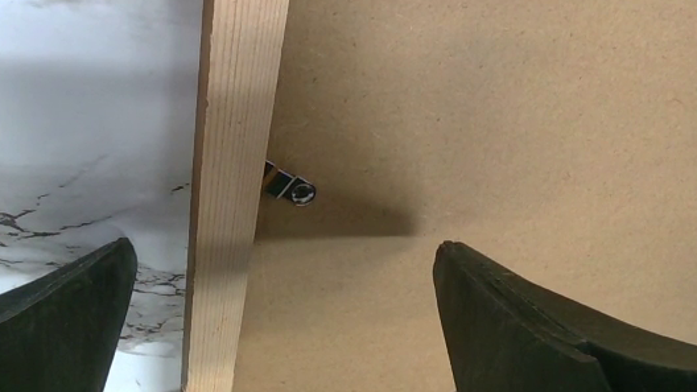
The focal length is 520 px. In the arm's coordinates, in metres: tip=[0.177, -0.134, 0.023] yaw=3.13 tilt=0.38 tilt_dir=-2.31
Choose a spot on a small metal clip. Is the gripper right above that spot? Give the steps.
Small metal clip: at (295, 188)
Spot straight below the gripper: (280, 237)
Gap right in the picture ≈ 0.005 m
Gap up in the picture ≈ 0.017 m
Picture right, in the arm's axes = (cos(yaw), sin(yaw)) = (cos(3.13), sin(3.13)) = (-1.000, 0.012)
Picture up, in the arm's axes = (-sin(yaw), cos(yaw)) = (-0.012, -1.000)
Move = gap right × picture right + gap up × picture up = 0.005 × (-1.000, 0.012) + 0.017 × (-0.012, -1.000) = (-0.005, -0.017) m
New position = tip + move = (0.177, -0.134) + (-0.005, -0.017) = (0.172, -0.151) m
Length of the move = √((-0.005)² + (-0.017)²) = 0.018 m
Lined up (within 0.02 m)? 0.018 < 0.02, so yes
